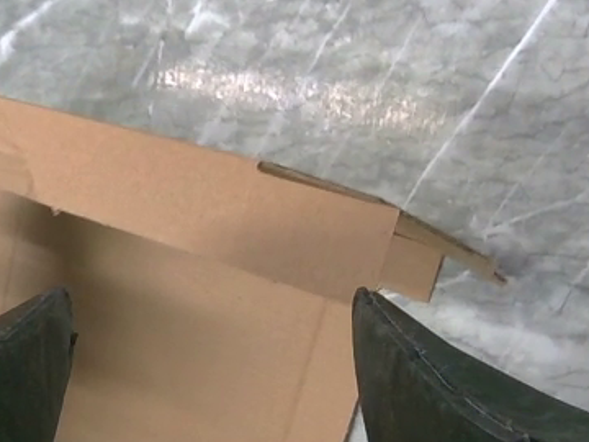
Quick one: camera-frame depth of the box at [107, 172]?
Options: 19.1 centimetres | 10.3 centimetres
19.1 centimetres
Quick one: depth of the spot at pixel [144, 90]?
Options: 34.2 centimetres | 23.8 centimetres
34.2 centimetres
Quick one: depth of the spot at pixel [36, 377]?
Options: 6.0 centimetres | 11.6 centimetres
11.6 centimetres
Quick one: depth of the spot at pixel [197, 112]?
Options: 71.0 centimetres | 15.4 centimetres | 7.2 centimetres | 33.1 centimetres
33.1 centimetres
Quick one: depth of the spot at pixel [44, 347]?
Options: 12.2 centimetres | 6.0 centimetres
12.2 centimetres
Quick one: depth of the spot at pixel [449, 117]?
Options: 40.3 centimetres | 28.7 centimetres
28.7 centimetres
